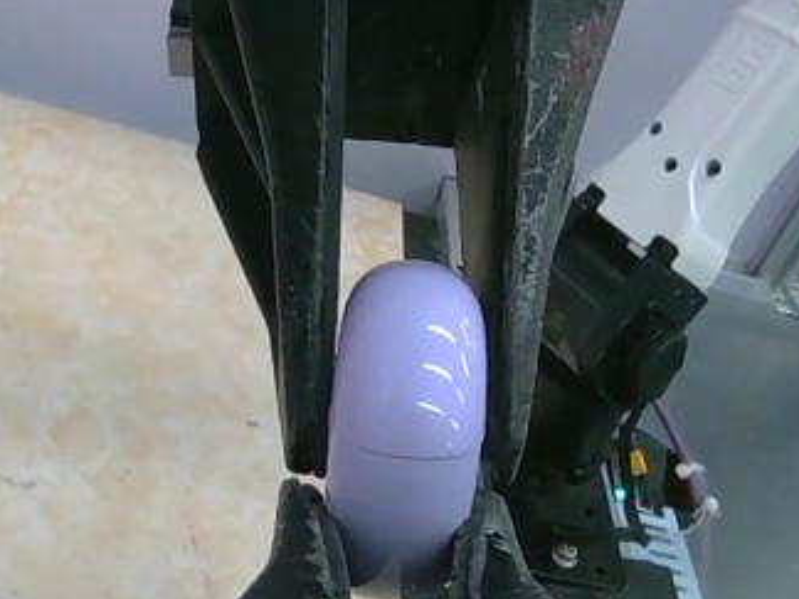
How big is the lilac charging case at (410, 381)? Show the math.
True size ≈ 4.5 cm
Endpoints: (394, 598), (419, 261)
Apparent size = √((419 - 394)² + (598 - 261)²) = 338 px
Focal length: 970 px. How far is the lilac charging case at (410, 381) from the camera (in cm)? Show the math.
Distance from the camera = focal length · true size / apparent size = 970 · 4.5 / 338 = 12.9 cm
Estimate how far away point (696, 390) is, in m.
0.665
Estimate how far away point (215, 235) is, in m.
0.626
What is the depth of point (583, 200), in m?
0.457
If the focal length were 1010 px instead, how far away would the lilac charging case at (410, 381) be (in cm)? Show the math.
Distance from the camera = focal length · true size / apparent size = 1010 · 4.5 / 338 = 13.4 cm
